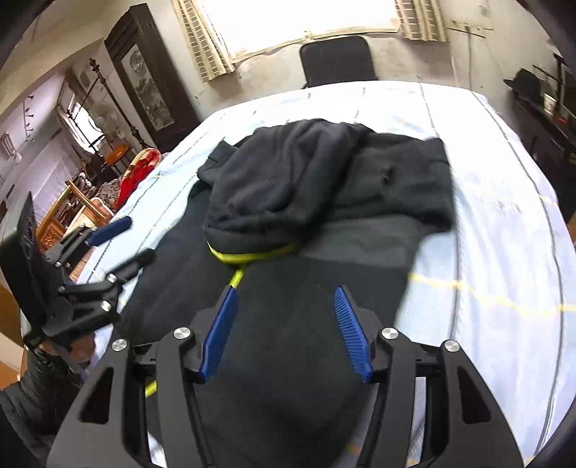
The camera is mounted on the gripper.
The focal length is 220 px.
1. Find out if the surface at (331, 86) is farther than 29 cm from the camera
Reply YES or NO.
YES
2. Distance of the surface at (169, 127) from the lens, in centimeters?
The surface at (169, 127) has a depth from the camera of 155.0 cm.
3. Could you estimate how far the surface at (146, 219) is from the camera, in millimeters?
The surface at (146, 219) is at a depth of 401 mm.
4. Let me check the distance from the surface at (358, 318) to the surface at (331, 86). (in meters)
Taking depth into account, the surface at (358, 318) and the surface at (331, 86) are 0.656 m apart.
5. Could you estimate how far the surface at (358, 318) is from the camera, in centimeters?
The camera is separated from the surface at (358, 318) by 8.7 cm.
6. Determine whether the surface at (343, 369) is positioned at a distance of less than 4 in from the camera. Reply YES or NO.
NO
